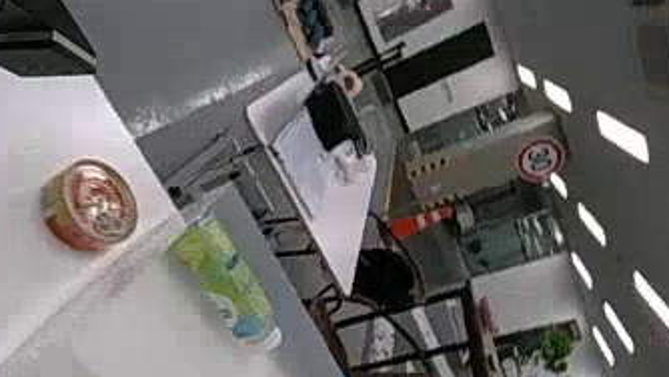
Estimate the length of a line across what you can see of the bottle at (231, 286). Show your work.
Real size ≈ 5.6 cm
Opposite edges: (211, 302), (251, 272)
Apparent size = √((251 - 211)² + (302 - 272)²) = 50 px
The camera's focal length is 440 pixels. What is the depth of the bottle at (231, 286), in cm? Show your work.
Distance = focal length · real size / apparent size = 440 · 5.6 / 50 = 49.3 cm
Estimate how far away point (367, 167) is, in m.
1.96
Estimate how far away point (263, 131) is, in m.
1.10
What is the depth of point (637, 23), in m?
3.38
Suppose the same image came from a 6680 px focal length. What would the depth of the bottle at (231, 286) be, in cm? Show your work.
Distance = focal length · real size / apparent size = 6680 · 5.6 / 50 = 748.2 cm
